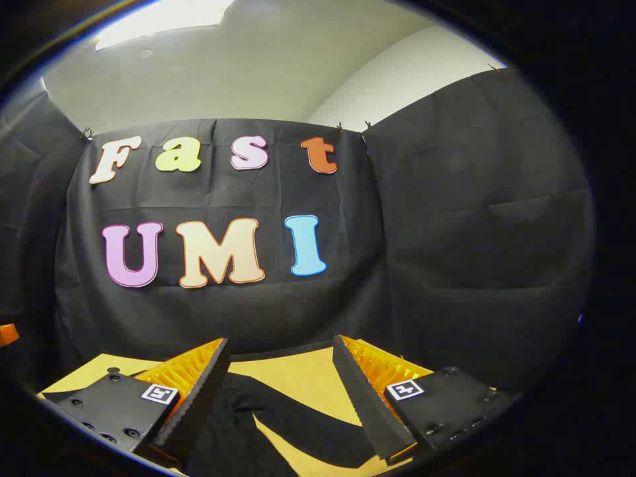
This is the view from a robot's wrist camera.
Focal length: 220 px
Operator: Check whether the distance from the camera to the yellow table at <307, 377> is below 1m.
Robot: Yes.
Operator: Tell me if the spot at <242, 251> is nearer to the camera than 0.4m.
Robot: No.
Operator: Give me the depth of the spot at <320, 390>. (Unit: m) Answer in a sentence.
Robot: The depth is 0.465m.
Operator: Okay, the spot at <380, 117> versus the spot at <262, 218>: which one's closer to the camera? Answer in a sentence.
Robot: The spot at <262, 218> is in front.
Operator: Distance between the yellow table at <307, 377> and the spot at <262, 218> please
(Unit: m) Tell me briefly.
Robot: Straight line: 0.751m.
